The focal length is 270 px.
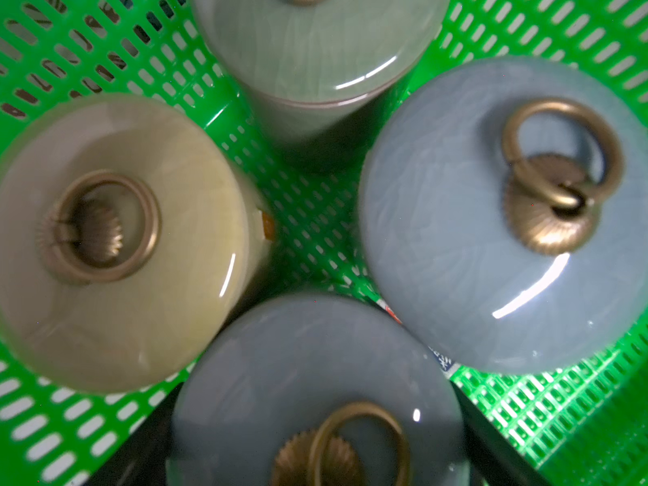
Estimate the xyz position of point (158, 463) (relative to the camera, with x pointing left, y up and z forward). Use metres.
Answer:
(0.037, -0.046, 0.060)

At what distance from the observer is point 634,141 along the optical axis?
68 mm

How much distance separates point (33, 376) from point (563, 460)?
0.804 ft

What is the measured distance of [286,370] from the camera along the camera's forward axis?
0.065 meters

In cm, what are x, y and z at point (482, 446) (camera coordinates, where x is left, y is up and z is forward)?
(-3.5, -4.2, 6.2)

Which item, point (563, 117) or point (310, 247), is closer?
point (563, 117)

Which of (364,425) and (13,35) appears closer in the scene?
(364,425)

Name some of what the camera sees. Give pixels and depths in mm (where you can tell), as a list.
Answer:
- blue-grey tea canister (310, 365): 65 mm
- basket (562, 420): 154 mm
- loose ring (356, 441)

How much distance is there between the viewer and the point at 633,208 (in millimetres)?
66

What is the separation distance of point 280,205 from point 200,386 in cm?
10.8

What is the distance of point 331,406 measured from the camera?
0.063m

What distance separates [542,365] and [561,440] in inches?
5.19

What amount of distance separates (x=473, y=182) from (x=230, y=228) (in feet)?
0.197

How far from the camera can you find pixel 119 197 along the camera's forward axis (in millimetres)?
65

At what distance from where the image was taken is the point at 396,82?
80mm

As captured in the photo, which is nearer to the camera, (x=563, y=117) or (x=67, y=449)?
(x=563, y=117)

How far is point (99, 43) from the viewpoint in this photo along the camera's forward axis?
0.102 m

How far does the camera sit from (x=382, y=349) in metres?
0.068
